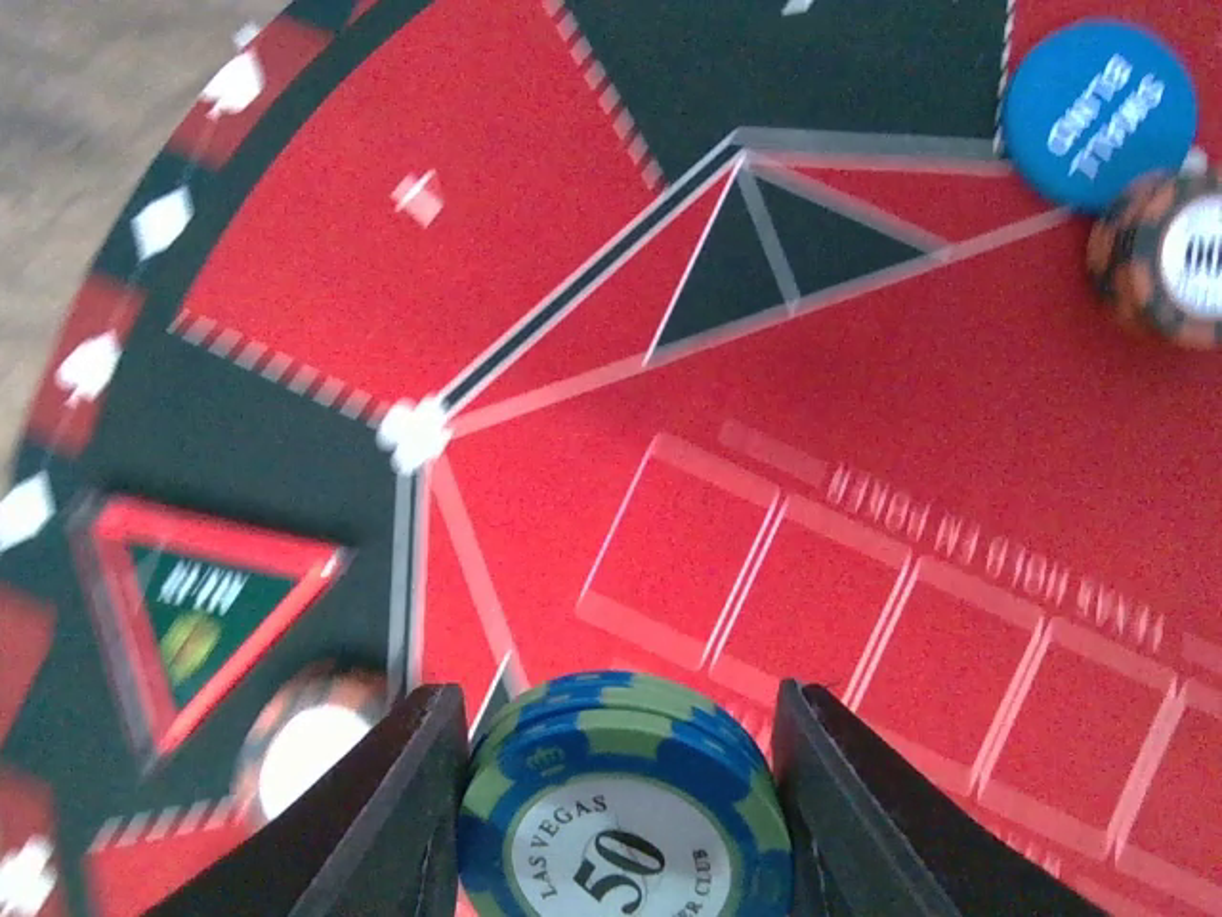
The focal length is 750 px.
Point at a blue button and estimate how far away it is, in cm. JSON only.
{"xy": [1100, 100], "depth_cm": 19.0}
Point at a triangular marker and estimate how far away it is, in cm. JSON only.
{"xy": [197, 597], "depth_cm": 18.8}
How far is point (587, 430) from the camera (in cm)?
19.2
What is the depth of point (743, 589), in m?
0.190
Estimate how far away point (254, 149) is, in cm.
19.6
